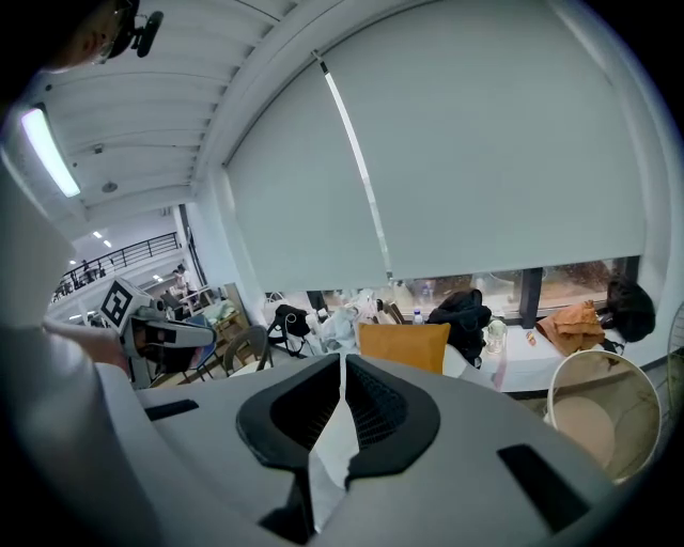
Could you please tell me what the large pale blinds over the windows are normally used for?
Blocking sunlight and giving privacy.

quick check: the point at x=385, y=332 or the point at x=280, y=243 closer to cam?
the point at x=385, y=332

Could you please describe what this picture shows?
A wide-angle view from a gripper with dark jaws shows a bright indoor space with large pale window blinds, bags and clothes piled along the windowsill, chairs, and a railing in the background.

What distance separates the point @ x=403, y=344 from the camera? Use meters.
approx. 0.59 meters

